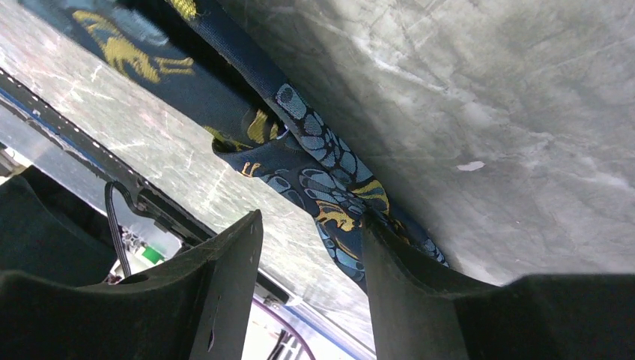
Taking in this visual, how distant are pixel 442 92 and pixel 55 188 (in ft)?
3.535

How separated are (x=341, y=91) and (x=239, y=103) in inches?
1.27

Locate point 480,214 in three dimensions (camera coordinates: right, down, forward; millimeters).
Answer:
(55, 12, 113)

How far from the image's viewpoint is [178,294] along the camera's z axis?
0.064 meters

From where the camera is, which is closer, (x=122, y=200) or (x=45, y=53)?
(x=45, y=53)

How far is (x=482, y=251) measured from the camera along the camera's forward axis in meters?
0.129

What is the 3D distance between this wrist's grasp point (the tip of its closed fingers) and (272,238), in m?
0.110

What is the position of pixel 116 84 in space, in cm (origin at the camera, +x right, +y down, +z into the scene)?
(-11.8, -5.3, 18.3)

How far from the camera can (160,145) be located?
8.69 inches

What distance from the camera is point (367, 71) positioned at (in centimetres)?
9.3

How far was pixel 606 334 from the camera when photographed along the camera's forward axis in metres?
0.029

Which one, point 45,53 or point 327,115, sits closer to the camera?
point 327,115

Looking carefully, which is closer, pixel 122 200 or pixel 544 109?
pixel 544 109

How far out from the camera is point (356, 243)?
0.152 m

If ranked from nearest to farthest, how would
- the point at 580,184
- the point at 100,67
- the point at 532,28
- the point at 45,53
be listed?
the point at 532,28, the point at 580,184, the point at 100,67, the point at 45,53

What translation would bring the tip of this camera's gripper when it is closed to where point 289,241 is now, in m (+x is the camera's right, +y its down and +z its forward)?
(-0.019, 0.027, 0.088)

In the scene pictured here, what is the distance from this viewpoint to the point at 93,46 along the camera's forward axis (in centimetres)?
9.8

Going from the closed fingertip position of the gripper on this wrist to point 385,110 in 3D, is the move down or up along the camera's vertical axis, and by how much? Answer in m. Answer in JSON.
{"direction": "up", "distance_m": 0.040}

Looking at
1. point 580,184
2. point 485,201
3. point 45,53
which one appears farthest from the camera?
point 45,53

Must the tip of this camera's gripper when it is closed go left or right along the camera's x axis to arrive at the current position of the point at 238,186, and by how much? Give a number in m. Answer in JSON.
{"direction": "left", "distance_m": 0.048}

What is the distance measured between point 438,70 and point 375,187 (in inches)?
1.98

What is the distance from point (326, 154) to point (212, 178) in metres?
0.134

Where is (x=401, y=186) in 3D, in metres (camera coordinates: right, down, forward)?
(0.030, 0.003, 0.124)

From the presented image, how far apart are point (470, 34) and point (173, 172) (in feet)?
0.777

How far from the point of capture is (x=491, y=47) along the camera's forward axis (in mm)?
72

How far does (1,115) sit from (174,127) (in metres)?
0.415

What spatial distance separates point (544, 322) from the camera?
0.101ft
